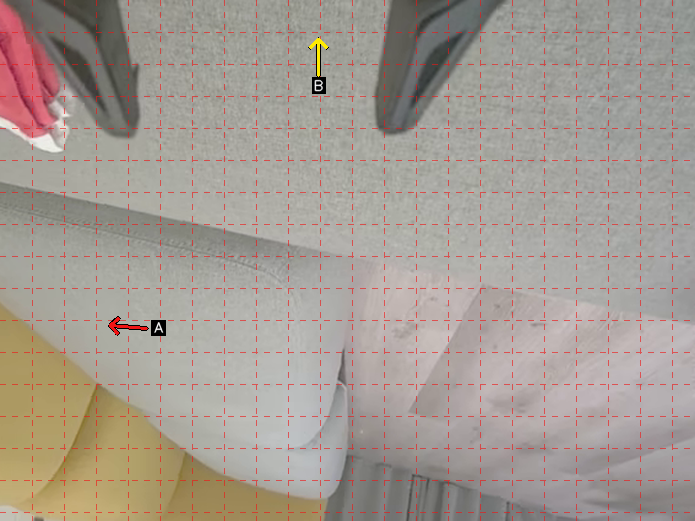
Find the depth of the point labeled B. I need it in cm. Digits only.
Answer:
23.9
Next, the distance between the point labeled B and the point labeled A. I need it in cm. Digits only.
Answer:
66.9
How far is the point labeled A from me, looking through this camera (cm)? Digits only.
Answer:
80.3
